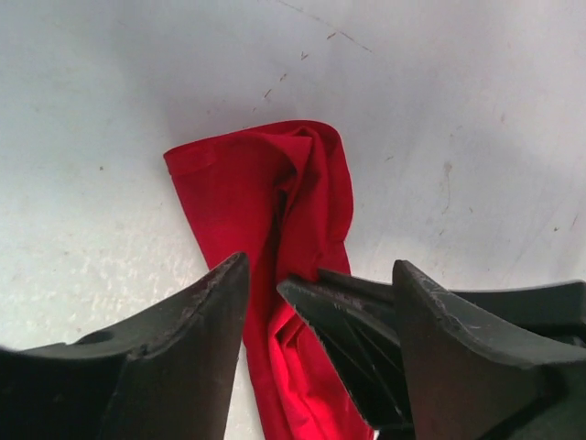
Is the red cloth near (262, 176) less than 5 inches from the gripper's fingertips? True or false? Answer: True
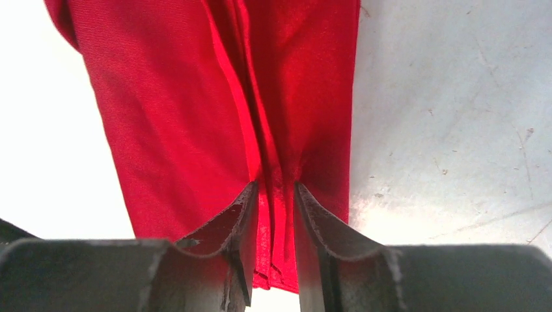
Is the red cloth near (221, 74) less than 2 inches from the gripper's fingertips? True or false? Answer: False
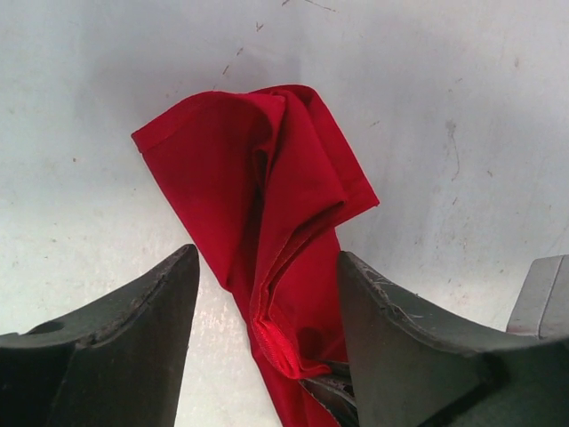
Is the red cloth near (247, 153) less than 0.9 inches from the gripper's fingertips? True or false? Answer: False
